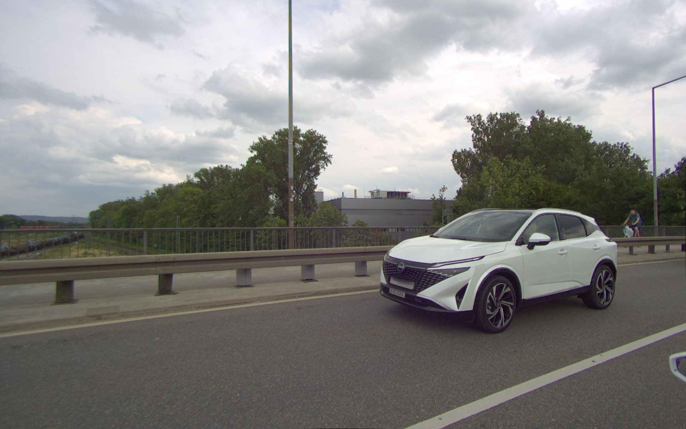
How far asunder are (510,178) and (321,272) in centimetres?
5417

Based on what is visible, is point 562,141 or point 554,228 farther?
point 562,141

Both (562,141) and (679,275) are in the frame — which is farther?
(562,141)

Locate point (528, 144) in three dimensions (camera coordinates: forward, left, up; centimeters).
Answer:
(6663, -3462, 1325)

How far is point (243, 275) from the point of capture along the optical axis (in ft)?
21.5

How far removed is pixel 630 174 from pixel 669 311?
181 feet

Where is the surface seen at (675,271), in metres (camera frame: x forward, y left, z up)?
(9.26, -8.70, -1.38)

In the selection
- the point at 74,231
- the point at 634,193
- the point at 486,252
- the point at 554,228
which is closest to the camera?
the point at 486,252

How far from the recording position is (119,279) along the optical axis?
22.2 feet

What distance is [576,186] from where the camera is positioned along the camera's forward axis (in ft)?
169

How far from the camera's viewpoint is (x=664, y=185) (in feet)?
128

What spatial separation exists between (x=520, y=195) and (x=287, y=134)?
4680cm

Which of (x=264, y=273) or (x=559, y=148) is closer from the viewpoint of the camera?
(x=264, y=273)

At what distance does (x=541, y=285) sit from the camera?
504 cm

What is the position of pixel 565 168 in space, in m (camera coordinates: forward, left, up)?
(62.62, -39.13, 8.35)

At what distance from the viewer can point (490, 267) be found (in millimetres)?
4583

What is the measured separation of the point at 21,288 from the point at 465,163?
80779 millimetres

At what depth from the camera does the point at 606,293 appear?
6.07m

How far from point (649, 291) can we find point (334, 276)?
6.18 m

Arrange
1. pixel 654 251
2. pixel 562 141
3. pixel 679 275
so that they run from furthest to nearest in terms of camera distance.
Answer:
pixel 562 141 → pixel 654 251 → pixel 679 275

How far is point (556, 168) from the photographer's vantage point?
207ft

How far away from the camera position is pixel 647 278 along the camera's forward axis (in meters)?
8.22

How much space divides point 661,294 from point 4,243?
41.5 ft
